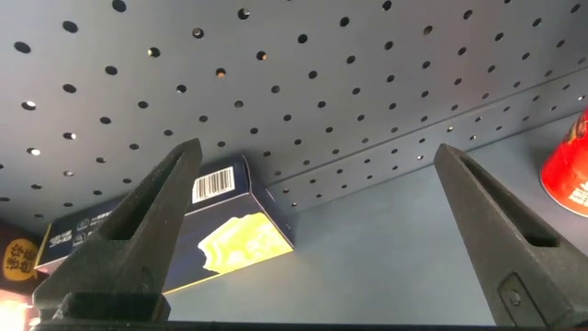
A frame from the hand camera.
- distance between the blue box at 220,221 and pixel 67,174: 108 millimetres.
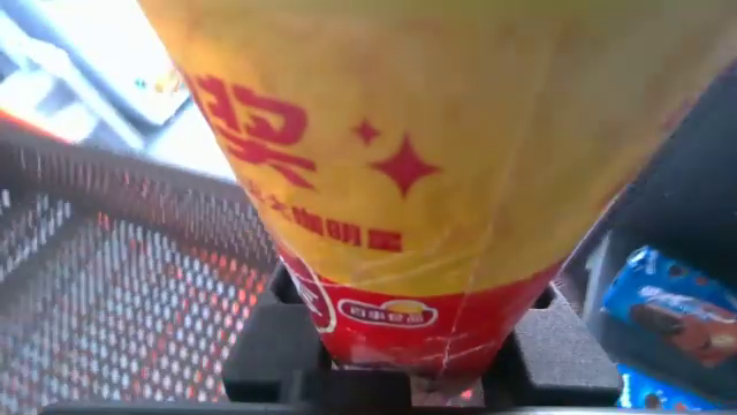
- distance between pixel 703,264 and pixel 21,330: 638 millimetres.
